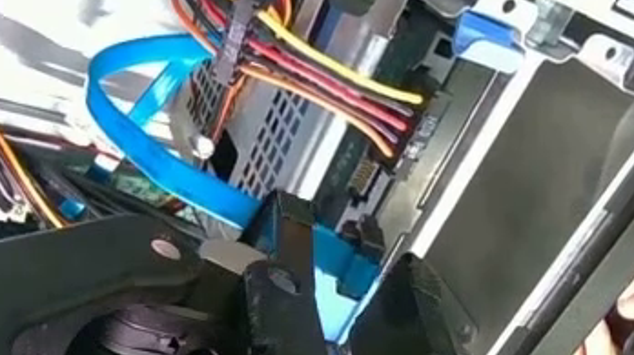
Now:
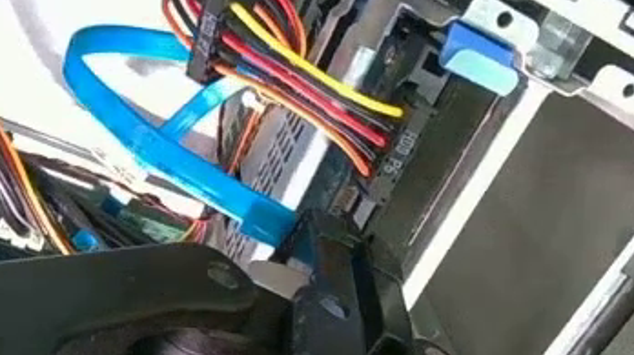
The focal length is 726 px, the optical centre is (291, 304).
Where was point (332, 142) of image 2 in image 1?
[352, 127]
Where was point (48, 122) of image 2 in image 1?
[4, 87]
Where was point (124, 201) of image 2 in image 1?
[110, 168]
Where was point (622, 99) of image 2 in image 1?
[604, 61]
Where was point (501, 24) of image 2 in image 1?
[506, 10]
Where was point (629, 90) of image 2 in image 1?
[611, 52]
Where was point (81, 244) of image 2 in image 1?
[69, 214]
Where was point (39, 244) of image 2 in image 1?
[21, 217]
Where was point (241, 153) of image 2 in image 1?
[227, 113]
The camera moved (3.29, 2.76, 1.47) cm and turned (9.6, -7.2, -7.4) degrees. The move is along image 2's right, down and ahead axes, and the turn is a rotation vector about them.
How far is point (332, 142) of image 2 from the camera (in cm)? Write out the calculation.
Match in image 1: (352, 127)
Lens distortion: small
Corrected for the turn = (352, 127) rotated by (-9.6, 7.2, 7.4) degrees = (457, 265)
Shift in x = 457 - 332 = 125 px
Pixels from centre = 457 - 291 = 166 px
Depth = (focal length · move right - pixels from centre · move ahead) / shift = (726 · 3.29 - 166 · 1.47) / 125 = (2388.54 - 244.02) / 125 = 2144.52 / 125 = 17.2 cm
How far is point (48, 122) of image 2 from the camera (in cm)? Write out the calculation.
Match in image 1: (4, 87)
Lens distortion: small
Corrected for the turn = (4, 87) rotated by (-9.6, 7.2, 7.4) degrees = (134, 193)
Shift in x = 134 - 48 = 86 px
Pixels from centre = 134 - 291 = -157 px
Depth = (focal length · move right - pixels from centre · move ahead) / shift = (726 · 3.29 - (-157) · 1.47) / 86 = (2388.54 - (-230.79)) / 86 = 2619.33 / 86 = 30.5 cm
